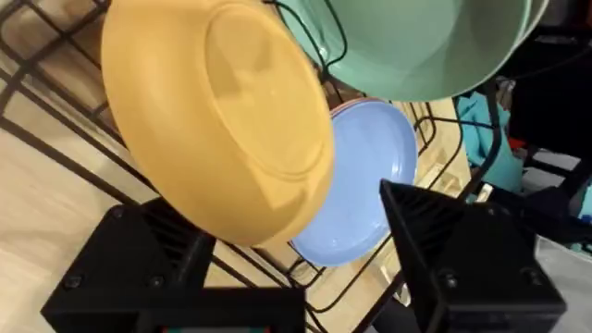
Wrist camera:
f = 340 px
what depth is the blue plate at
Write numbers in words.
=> Three hundred fifty-eight millimetres
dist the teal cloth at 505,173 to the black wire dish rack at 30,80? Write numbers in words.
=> Two thousand twenty-one millimetres
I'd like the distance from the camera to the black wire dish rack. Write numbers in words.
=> Two hundred six millimetres
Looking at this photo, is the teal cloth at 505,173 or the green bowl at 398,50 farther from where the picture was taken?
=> The teal cloth
